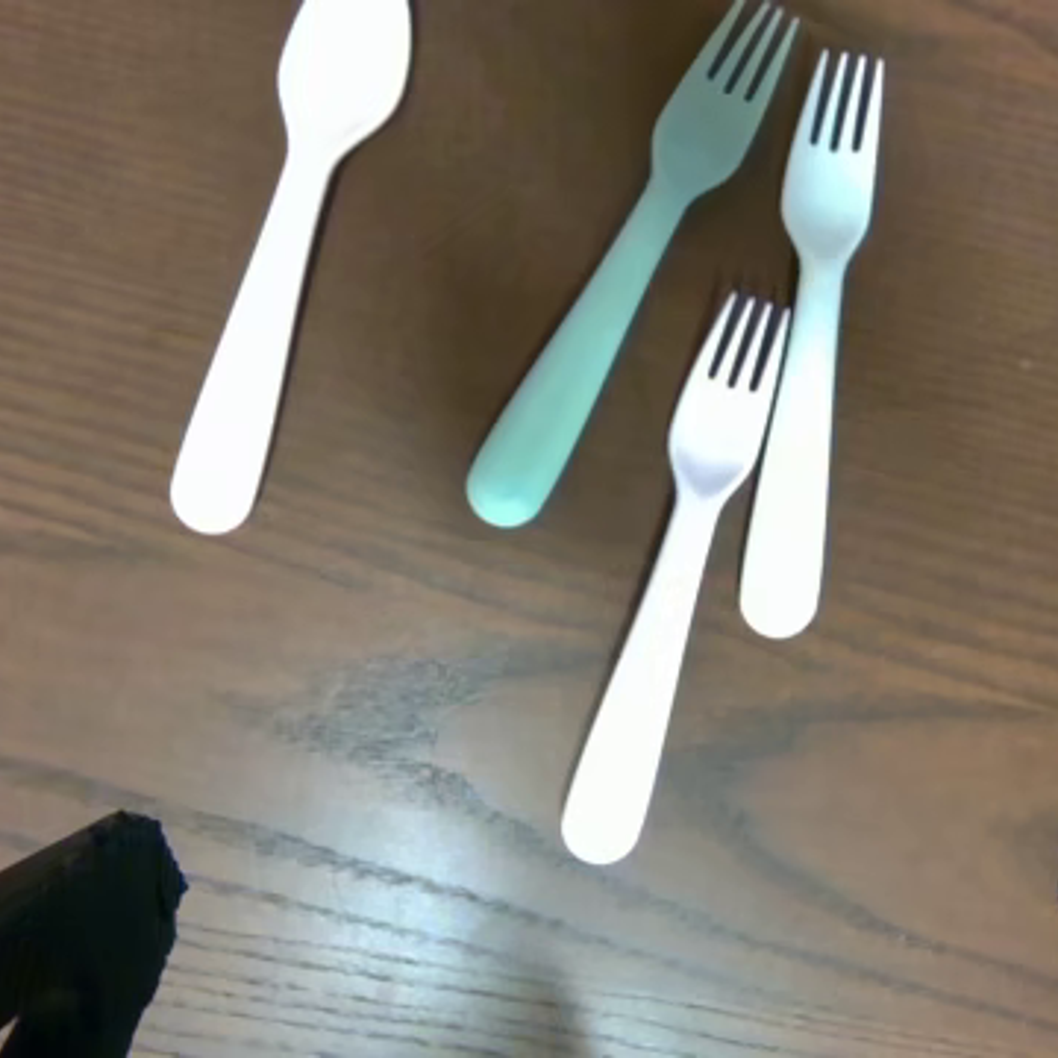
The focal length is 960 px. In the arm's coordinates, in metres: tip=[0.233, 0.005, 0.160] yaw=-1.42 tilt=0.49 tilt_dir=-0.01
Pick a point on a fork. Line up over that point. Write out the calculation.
Fork: pixel (715, 436)
Spot straight below the gripper: (552, 665)
Offset right in the image ≈ 0.044 m
Offset up in the image ≈ 0.064 m
Image right, in the arm's axes = (cos(yaw), sin(yaw)) = (cos(-1.42), sin(-1.42)) = (0.150, -0.989)
Image up, in the arm's axes = (-sin(yaw), cos(yaw)) = (0.989, 0.150)
Move = offset right * image right + offset up * image up = 0.044 * (0.150, -0.989) + 0.064 * (0.989, 0.150) = (0.070, -0.034) m
Target = tip + move = (0.233, 0.005) + (0.070, -0.034) = (0.303, -0.029) m
Length of the move = sqrt(0.070^2 + (-0.034)^2) = 0.078 m
Lined up already (within 0.02 m)? 0.078 >= 0.02, so no
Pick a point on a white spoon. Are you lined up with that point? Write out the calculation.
White spoon: pixel (330, 45)
Spot straight below the gripper: (552, 665)
Offset right in the image ≈ -0.062 m
Offset up in the image ≈ 0.168 m
Image right, in the arm's axes = (cos(yaw), sin(yaw)) = (cos(-1.42), sin(-1.42)) = (0.150, -0.989)
Image up, in the arm's axes = (-sin(yaw), cos(yaw)) = (0.989, 0.150)
Move = offset right * image right + offset up * image up = -0.062 * (0.150, -0.989) + 0.168 * (0.989, 0.150) = (0.157, 0.087) m
Target = tip + move = (0.233, 0.005) + (0.157, 0.087) = (0.390, 0.092) m
Length of the move = sqrt(0.157^2 + 0.087^2) = 0.179 m
Lined up (within 0.02 m)? 0.179 >= 0.02, so no
